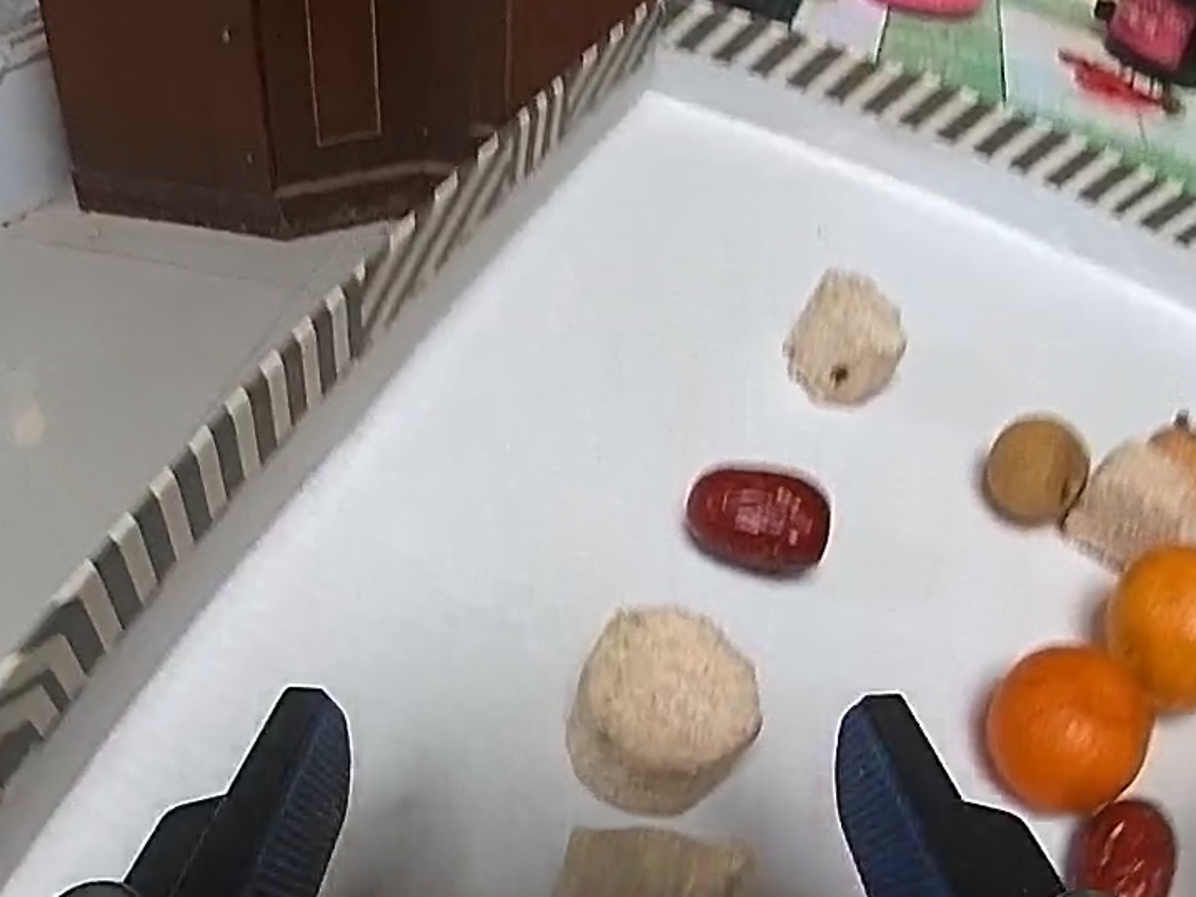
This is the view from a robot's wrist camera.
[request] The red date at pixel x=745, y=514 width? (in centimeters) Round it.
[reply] 3 centimeters
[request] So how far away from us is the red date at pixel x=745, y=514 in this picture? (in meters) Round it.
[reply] 0.19 meters
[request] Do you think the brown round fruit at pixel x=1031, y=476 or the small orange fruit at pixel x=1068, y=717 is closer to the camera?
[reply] The small orange fruit
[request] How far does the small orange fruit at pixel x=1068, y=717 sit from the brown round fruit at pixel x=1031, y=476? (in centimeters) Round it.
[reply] 7 centimeters
